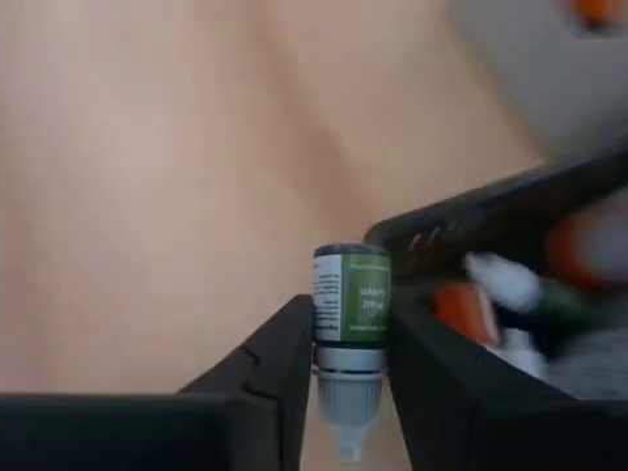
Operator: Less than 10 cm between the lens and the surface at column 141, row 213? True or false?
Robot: False.
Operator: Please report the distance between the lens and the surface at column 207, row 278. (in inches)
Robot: 6.5 in.
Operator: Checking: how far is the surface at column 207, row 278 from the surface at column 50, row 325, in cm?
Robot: 5.7 cm.
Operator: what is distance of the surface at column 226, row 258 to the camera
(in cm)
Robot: 16.8 cm.
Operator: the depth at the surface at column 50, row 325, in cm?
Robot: 15.0 cm.
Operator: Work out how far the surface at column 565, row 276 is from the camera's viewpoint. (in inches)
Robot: 6.4 in.
